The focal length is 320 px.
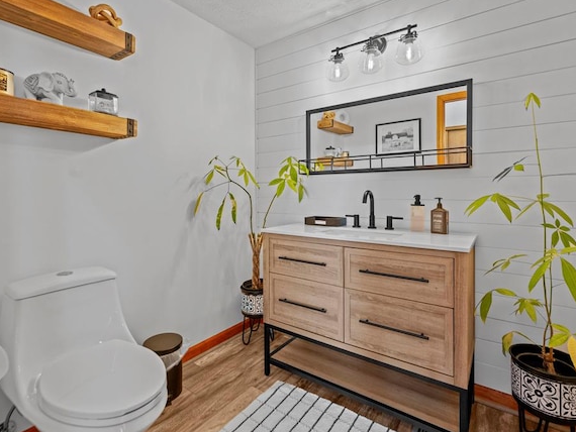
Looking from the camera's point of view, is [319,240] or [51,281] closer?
[51,281]

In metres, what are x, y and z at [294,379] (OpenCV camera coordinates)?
(0.04, 1.07, 2.13)

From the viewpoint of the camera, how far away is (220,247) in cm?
260

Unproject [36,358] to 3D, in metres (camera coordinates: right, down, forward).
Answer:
(-1.07, 0.61, 1.36)

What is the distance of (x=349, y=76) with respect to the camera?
230 centimetres

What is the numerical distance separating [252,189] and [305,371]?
1548mm

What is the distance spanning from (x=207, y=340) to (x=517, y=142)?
243 cm

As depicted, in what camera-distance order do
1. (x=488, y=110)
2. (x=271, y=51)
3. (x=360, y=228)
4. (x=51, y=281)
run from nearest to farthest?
(x=51, y=281)
(x=488, y=110)
(x=360, y=228)
(x=271, y=51)

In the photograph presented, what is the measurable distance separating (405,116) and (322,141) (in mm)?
634

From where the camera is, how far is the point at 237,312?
9.20 ft

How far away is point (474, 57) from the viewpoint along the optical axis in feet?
5.96

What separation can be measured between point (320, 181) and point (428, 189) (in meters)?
0.79

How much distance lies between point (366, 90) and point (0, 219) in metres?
2.22

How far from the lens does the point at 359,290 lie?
5.67ft

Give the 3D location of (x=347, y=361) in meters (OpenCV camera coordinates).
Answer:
(0.39, 0.96, 2.13)

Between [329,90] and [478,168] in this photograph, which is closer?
[478,168]

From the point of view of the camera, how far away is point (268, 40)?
269cm

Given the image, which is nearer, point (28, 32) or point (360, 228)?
point (28, 32)

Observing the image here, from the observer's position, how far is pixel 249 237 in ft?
9.16

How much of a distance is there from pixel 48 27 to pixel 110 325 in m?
1.48

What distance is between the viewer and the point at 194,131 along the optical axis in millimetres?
2326

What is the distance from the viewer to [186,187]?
2.29m

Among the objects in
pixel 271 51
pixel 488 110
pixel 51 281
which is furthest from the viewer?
pixel 271 51
